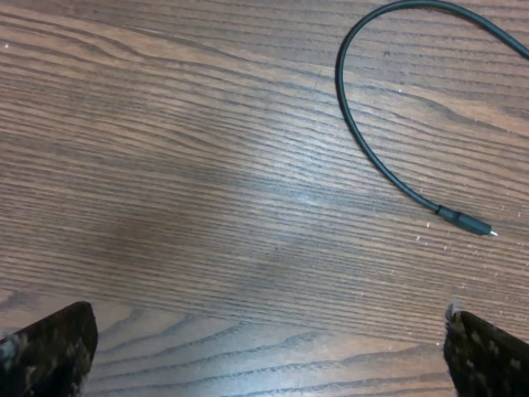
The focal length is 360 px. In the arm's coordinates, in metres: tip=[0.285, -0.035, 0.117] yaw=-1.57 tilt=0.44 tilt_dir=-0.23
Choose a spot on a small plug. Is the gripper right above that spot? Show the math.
Small plug: pixel (460, 220)
Where the gripper would land: (253, 248)
Error right in the picture ≈ 0.131 m
Error up in the picture ≈ 0.018 m
Picture right, in the arm's axes = (cos(yaw), sin(yaw)) = (cos(-1.57), sin(-1.57)) = (0.001, -1.000)
Picture up, in the arm's axes = (-sin(yaw), cos(yaw)) = (1.000, 0.001)
Move = error right * picture right + error up * picture up = 0.131 * (0.001, -1.000) + 0.018 * (1.000, 0.001) = (0.018, -0.131) m
Goal = tip + move = (0.285, -0.035) + (0.018, -0.131) = (0.303, -0.166) m
Distance to move = sqrt(0.018^2 + (-0.131)^2) = 0.132 m
Lined up (within 0.02 m)? 0.132 >= 0.02, so no
